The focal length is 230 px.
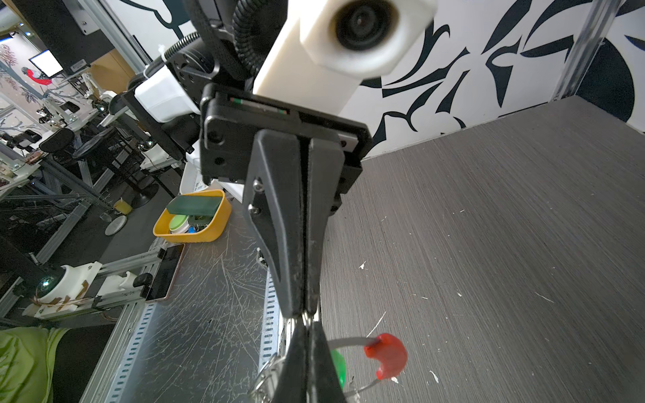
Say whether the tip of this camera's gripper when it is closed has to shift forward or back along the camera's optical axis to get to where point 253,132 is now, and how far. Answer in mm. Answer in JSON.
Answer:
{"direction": "forward", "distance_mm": 20}

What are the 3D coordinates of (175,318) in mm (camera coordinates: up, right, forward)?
(-270, -331, 569)

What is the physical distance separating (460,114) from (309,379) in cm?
81.7

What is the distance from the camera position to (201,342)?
0.509 meters

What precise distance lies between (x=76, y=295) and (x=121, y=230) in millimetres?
2081

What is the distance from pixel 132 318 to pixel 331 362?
0.771m

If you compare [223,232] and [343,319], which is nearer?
[343,319]

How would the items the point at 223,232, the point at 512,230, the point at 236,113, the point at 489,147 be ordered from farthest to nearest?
the point at 223,232, the point at 489,147, the point at 512,230, the point at 236,113

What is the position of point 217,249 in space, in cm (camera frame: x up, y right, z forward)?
(-12.5, -26.4, 66.4)

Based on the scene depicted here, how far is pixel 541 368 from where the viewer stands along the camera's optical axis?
1.042ft

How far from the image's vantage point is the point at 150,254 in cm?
72.7

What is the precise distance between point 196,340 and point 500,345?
1.902ft

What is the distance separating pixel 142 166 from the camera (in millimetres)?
1157

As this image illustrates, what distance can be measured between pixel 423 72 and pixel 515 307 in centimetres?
53.2

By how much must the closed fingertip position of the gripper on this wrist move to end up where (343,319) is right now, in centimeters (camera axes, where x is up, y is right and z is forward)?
(-16.2, 7.1, 34.6)

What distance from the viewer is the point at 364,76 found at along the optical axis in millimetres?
96

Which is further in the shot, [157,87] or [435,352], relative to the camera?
[435,352]

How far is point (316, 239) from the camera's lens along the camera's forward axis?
4.09 inches

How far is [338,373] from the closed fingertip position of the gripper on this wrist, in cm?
3.2

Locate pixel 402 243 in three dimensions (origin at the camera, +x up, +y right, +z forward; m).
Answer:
(-0.081, 0.207, 0.494)

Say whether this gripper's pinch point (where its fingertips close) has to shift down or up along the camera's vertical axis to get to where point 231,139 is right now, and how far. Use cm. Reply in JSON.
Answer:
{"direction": "up", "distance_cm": 8.1}

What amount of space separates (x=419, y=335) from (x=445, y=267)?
132 millimetres

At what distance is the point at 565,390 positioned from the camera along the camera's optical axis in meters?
0.300

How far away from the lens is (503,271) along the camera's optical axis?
401 millimetres

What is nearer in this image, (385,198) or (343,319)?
(343,319)

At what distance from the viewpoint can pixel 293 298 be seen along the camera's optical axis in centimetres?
9.5

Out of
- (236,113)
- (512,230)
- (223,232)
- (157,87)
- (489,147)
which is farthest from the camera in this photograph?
(223,232)
